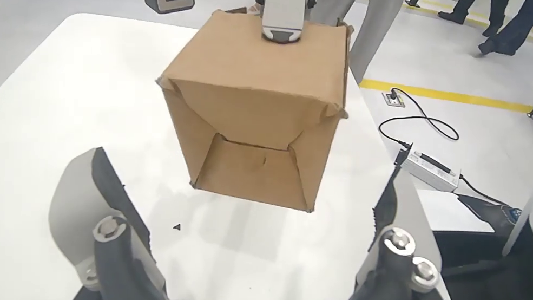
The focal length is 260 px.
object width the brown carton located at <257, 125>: 7.9 cm
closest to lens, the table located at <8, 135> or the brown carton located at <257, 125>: the brown carton
